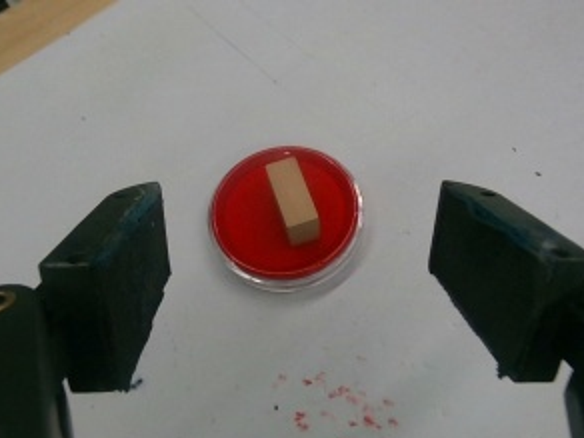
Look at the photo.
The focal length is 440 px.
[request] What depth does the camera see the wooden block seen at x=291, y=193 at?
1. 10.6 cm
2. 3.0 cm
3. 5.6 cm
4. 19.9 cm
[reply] 4. 19.9 cm
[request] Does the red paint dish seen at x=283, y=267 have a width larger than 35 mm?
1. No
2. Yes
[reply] 2. Yes
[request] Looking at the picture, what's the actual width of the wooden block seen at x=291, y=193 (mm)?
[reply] 14 mm.
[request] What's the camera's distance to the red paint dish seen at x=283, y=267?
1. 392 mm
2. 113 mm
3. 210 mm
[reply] 3. 210 mm
